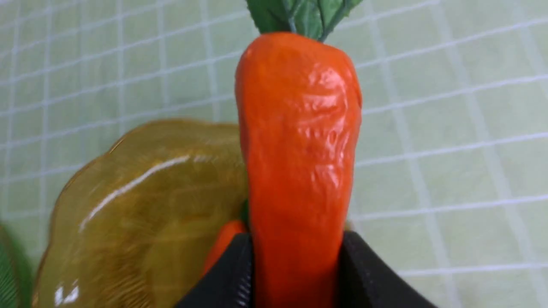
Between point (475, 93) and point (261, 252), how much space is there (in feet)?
0.745

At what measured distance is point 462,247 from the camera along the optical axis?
0.246 meters

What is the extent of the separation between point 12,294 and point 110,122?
160mm

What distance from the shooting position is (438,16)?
288mm

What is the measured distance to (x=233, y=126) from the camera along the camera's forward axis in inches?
10.95

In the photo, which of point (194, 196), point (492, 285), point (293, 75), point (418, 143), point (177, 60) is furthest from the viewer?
point (177, 60)

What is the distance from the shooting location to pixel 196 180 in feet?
0.988

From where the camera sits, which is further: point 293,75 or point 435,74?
point 435,74

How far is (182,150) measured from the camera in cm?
28.6

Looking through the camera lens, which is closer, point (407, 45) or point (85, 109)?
point (407, 45)

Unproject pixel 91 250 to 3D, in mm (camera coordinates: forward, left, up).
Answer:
(310, 151, -71)

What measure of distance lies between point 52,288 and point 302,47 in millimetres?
296

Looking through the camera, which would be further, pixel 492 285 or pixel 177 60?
pixel 177 60

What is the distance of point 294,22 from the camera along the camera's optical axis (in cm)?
10.5

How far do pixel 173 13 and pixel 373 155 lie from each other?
9.16 inches

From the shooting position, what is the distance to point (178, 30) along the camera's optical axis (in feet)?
1.179

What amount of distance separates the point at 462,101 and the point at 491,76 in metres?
0.025

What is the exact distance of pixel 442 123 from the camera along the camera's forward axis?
26.8cm

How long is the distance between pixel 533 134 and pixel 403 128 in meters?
0.080

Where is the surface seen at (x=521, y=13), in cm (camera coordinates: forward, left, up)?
(27.0, -16.6, 10.3)

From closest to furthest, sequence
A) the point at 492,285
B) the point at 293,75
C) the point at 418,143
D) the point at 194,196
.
the point at 293,75 → the point at 492,285 → the point at 418,143 → the point at 194,196

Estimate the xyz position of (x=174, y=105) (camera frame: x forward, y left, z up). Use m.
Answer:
(0.340, 0.095, 0.048)

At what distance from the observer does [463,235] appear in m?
0.247
